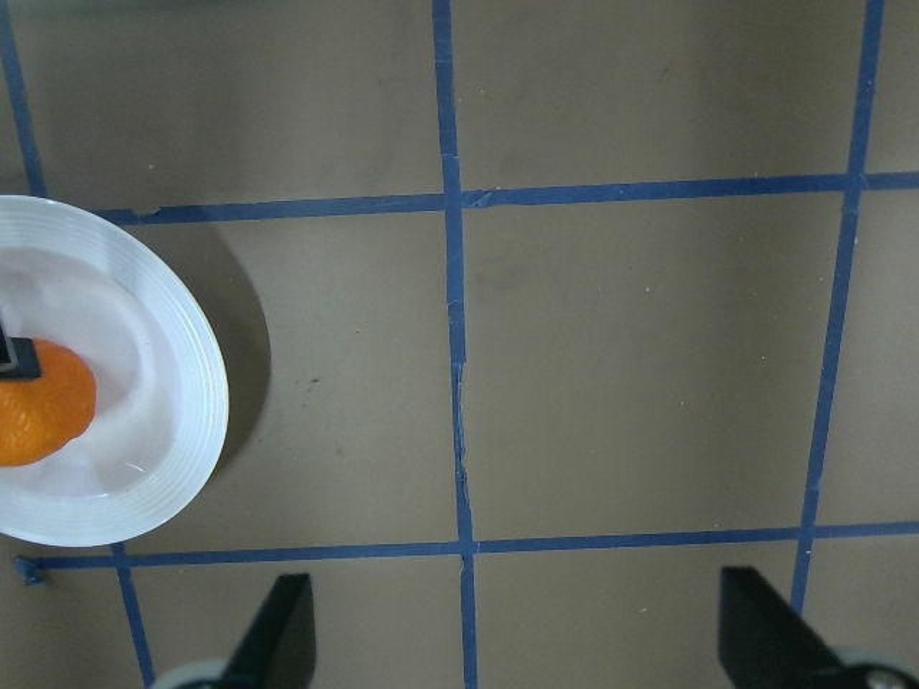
Relative to the TCP, is the orange off to the right? No.
How far forward, along the gripper's axis, is the orange from the tips of the jaws? Round it. Use a full sentence. Along the gripper's pointing direction, the orange lies ahead of the fingertips by 21 cm.
